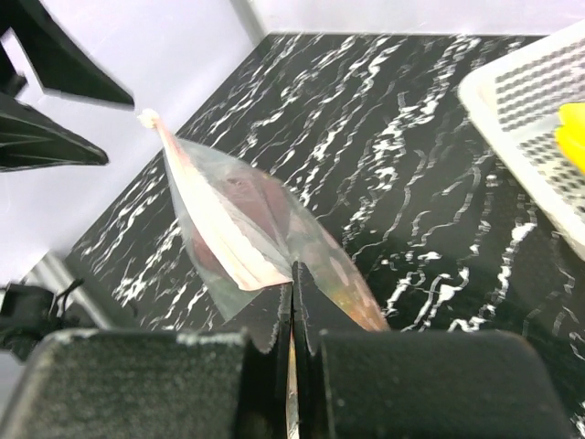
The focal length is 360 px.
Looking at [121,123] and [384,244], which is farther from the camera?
[121,123]

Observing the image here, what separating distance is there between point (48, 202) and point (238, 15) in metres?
0.621

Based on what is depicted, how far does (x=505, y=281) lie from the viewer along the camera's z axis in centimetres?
37.6

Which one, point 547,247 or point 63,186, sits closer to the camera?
point 547,247

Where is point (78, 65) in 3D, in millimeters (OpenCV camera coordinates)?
(-174, -126, 282)

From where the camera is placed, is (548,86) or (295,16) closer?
(548,86)

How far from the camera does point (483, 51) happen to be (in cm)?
57.7

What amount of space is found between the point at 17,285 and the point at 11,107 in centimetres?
35.1

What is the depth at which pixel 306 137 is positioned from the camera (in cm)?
63.3

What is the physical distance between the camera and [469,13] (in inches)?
23.30

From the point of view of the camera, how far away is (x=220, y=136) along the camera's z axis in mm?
744

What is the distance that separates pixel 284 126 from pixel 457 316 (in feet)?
1.487

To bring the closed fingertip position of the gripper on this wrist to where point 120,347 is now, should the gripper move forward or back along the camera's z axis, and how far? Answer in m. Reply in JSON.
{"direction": "back", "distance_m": 0.116}

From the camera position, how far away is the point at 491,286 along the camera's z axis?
0.379 m

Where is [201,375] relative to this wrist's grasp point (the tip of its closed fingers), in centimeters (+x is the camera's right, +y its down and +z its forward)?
(-0.8, -0.4, -11.4)

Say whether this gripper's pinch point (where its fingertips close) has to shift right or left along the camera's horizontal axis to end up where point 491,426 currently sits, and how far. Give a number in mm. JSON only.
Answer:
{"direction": "right", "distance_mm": 18}

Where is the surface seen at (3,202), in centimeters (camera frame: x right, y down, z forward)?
(-56.0, -4.0, 67.7)

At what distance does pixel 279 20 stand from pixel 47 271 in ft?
2.527

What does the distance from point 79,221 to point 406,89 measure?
2.372ft

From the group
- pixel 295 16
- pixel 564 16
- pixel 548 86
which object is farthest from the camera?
pixel 295 16

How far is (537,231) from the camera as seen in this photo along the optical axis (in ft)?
1.281

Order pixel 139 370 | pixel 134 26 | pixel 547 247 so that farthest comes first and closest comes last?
pixel 134 26 → pixel 547 247 → pixel 139 370

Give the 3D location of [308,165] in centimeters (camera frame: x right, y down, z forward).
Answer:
(2.0, -9.6, 59.2)

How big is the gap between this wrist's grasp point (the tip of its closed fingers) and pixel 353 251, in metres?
0.330

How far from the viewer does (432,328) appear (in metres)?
0.379

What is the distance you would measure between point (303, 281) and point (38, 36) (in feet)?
0.959

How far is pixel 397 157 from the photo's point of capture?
20.72 inches
